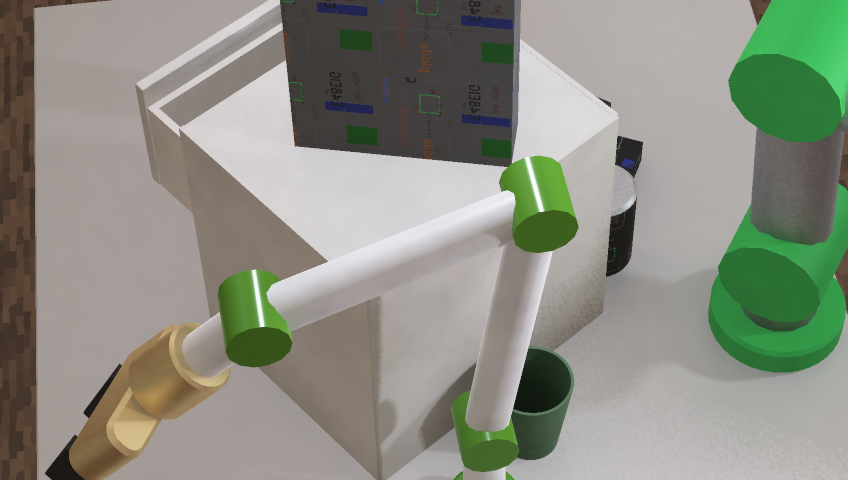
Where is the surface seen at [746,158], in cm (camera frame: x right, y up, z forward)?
(35.9, 9.1, 231.1)

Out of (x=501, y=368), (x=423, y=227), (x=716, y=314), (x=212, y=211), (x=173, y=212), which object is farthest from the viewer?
(x=173, y=212)

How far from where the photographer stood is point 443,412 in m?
2.056

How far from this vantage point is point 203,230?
6.709 feet

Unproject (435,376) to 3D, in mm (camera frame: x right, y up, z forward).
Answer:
(11, -131, 1997)

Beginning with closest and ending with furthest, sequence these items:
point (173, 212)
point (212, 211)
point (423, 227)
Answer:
point (423, 227), point (212, 211), point (173, 212)

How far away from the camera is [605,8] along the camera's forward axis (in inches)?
96.89

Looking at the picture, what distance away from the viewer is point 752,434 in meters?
2.083

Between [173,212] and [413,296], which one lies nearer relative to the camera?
[413,296]

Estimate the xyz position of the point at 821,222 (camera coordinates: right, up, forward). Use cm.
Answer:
(38.2, 1.7, 199.6)

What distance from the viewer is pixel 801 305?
6.688 ft

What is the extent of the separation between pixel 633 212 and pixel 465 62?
0.411m

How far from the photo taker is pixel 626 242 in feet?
7.144

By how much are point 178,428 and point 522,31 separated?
0.662 meters

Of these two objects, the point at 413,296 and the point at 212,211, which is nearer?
the point at 413,296

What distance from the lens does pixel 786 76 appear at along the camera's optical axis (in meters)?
1.818

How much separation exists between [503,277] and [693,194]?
1.978ft

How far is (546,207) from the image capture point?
5.375ft

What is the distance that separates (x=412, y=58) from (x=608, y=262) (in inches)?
18.30

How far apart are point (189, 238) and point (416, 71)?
1.701ft

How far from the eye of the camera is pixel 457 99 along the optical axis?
1843mm

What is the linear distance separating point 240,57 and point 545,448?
490 millimetres

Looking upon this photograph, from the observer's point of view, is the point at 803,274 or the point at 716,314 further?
the point at 716,314
